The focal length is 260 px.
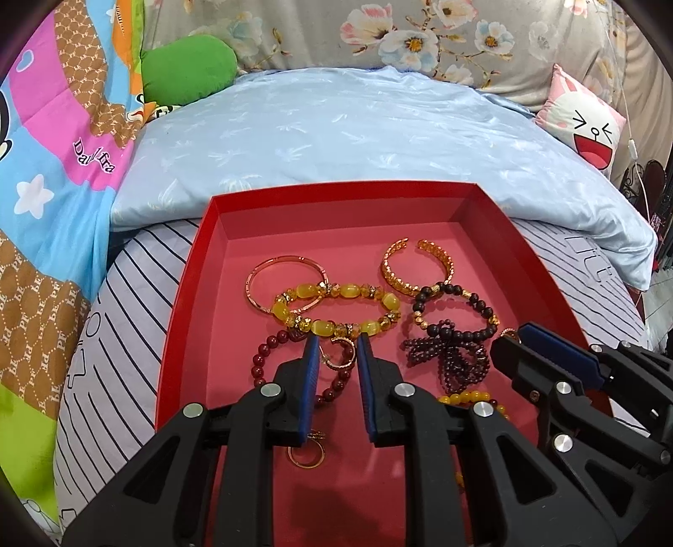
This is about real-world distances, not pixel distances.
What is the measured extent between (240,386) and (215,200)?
0.465ft

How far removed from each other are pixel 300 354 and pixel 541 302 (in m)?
0.174

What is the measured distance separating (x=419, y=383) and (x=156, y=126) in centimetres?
64.1

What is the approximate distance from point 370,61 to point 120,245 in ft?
3.054

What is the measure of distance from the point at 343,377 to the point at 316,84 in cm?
70.1

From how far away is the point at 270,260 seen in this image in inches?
7.91

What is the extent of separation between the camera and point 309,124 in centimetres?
32.5

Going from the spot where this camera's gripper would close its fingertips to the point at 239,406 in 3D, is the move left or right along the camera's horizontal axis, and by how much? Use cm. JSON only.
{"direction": "left", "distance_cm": 3.0}

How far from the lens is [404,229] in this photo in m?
0.229

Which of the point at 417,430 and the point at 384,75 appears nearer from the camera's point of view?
the point at 417,430

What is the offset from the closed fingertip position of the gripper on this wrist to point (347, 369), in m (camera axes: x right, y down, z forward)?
(0.006, 0.022, 0.015)

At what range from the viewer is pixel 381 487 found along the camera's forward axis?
102 mm

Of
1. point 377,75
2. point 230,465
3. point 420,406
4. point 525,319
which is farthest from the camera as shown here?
point 377,75

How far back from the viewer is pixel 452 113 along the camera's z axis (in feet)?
1.489

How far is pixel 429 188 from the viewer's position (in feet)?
0.682

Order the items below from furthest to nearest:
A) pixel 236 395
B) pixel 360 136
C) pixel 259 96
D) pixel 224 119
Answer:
pixel 259 96, pixel 224 119, pixel 360 136, pixel 236 395

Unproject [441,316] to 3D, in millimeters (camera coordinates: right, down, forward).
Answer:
(75, 31, 174)

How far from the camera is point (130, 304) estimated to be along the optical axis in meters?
0.172

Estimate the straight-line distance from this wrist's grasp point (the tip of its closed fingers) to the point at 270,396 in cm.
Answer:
6.0

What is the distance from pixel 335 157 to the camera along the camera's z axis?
257mm

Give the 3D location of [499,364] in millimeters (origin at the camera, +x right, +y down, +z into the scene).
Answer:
(79, 45, 103)

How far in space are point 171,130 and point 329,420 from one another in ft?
1.700

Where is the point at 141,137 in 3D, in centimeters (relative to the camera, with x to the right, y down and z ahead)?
(-38.3, -26.7, 34.7)

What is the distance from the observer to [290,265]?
202 mm

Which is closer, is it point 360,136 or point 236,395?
point 236,395

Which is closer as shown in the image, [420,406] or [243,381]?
[420,406]

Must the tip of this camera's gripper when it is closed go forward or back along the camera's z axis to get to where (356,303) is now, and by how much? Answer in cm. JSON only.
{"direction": "forward", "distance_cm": 5.0}
